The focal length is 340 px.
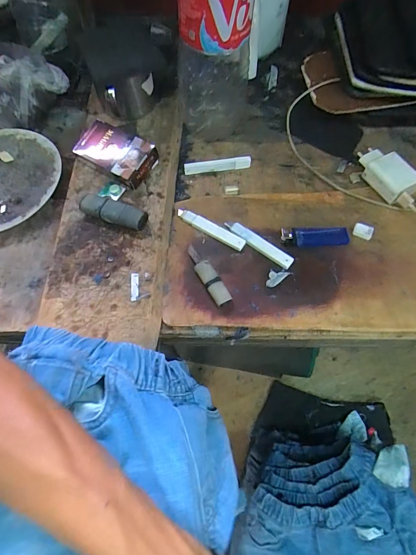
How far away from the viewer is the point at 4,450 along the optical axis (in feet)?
0.731

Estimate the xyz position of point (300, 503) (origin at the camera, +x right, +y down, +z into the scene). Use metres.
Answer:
(0.187, 0.456, 0.685)

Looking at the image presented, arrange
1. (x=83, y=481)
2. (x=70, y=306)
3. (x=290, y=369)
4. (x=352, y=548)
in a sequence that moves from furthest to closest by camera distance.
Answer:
(x=290, y=369) → (x=352, y=548) → (x=70, y=306) → (x=83, y=481)

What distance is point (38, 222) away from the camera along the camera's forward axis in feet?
1.412

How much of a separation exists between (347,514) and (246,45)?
31.84 inches

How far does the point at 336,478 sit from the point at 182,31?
0.837 meters

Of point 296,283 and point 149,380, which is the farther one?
point 296,283

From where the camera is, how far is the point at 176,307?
37.7cm

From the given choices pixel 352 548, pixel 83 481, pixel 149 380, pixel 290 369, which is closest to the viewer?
pixel 83 481

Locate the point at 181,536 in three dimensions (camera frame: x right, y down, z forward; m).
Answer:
(-0.018, 0.179, 0.235)

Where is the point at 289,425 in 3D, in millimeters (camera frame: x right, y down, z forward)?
(247, 452, 1035)

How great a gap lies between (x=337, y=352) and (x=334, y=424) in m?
0.223

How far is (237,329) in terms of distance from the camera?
37.0 centimetres

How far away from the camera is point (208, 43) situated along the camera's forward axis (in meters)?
0.361

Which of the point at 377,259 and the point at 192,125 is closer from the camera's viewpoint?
the point at 377,259

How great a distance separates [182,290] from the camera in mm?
384

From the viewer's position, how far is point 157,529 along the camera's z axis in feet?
0.759

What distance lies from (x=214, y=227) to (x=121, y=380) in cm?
20.8

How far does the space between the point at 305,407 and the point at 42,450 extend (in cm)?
98.6

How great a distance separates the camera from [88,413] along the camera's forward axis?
0.298 meters

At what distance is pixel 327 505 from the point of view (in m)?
0.677

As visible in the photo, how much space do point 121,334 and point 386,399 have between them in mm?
1047

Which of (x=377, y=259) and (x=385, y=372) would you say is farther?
(x=385, y=372)
